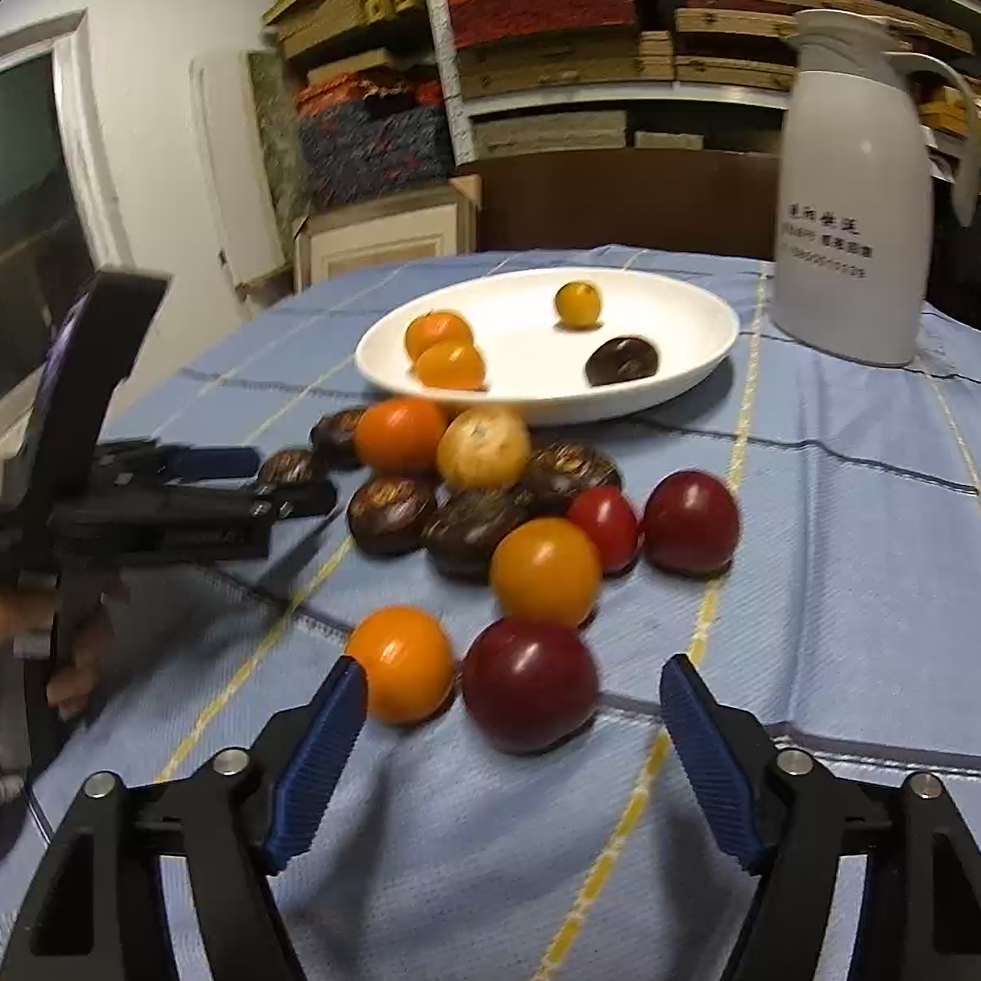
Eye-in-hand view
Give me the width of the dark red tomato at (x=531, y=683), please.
approximately 1.5 inches

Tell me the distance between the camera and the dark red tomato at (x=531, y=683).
approximately 4.9 inches

